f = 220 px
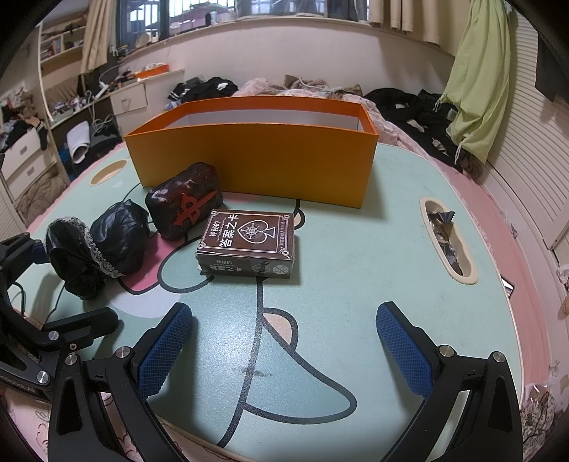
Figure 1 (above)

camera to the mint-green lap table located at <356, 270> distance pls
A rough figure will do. Approx. 143 mm.
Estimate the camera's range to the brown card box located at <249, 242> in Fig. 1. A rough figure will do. Approx. 134 mm.
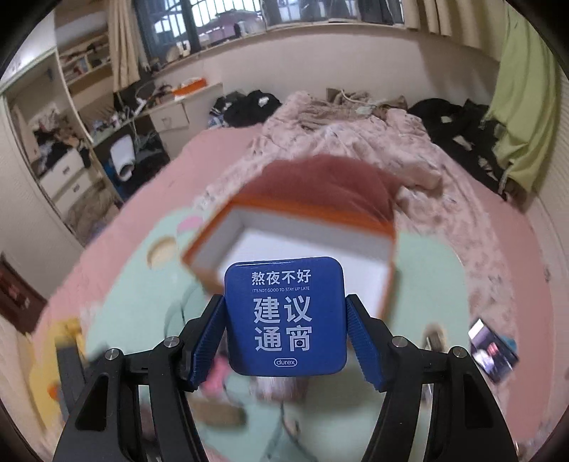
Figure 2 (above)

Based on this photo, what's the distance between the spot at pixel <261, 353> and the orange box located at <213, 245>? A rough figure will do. Approx. 230 mm.
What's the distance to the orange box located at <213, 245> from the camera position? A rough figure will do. Approx. 306 mm.
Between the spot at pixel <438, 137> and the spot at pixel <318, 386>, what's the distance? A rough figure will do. Approx. 1137 mm.
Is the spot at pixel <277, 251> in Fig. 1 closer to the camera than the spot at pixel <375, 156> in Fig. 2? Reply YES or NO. YES.
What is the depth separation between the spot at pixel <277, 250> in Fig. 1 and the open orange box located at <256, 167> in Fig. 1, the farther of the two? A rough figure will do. Approx. 51 mm.
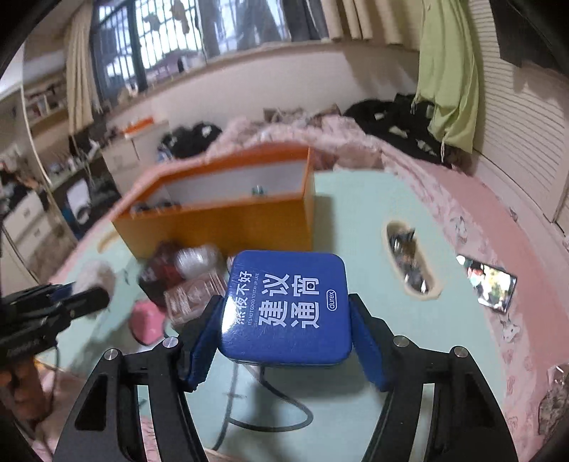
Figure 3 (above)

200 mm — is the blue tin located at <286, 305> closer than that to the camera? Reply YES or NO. YES.
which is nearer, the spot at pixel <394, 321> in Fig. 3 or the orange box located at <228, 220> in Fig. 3 The spot at pixel <394, 321> in Fig. 3.
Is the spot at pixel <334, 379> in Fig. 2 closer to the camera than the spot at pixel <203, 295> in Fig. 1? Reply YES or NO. NO.
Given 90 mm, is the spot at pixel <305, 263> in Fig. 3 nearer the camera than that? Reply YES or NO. NO.
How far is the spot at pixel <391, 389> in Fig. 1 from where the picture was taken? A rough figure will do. Approx. 91 mm.
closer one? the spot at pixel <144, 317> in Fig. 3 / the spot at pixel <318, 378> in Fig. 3 The spot at pixel <318, 378> in Fig. 3.
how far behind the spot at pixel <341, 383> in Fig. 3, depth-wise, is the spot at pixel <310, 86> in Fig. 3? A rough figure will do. Approx. 852 mm.
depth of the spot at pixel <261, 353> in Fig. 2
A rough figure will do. Approx. 100 mm.
